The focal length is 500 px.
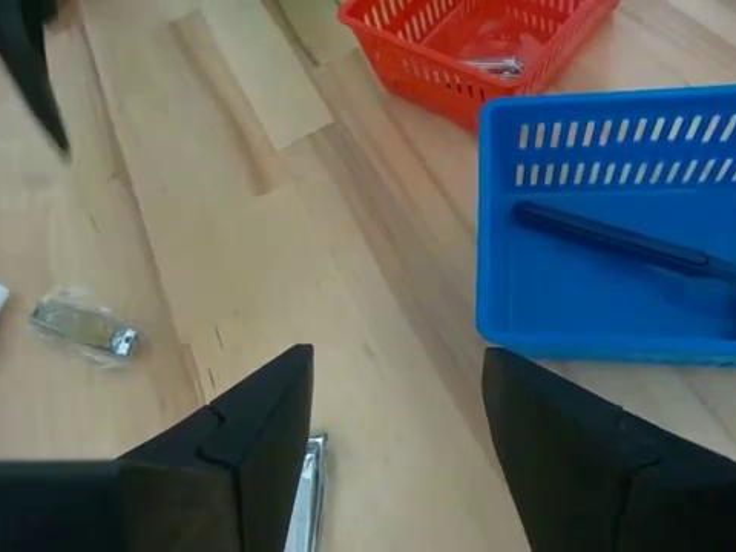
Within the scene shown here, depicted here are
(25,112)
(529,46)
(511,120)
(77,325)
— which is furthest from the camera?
(25,112)

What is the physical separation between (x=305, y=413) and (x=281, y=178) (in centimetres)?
22.3

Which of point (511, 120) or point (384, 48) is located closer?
point (511, 120)

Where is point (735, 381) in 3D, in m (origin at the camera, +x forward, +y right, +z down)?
(0.206, 0.152, 0.044)

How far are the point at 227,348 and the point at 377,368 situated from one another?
80mm

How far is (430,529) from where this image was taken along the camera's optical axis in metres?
0.20

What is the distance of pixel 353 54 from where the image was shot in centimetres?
33.3

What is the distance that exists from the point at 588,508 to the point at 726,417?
0.588 ft

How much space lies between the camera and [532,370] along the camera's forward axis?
91mm

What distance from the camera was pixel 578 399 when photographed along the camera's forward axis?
0.08m

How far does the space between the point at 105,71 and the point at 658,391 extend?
0.42m

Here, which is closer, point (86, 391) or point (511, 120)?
point (511, 120)

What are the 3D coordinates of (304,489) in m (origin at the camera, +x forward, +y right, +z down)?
(0.210, -0.027, 0.091)

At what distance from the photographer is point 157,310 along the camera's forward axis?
10.80 inches

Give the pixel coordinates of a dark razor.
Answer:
(657, 252)

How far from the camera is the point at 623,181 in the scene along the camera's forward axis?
244mm

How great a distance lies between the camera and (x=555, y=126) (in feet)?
0.73

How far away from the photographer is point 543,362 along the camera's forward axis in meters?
0.22
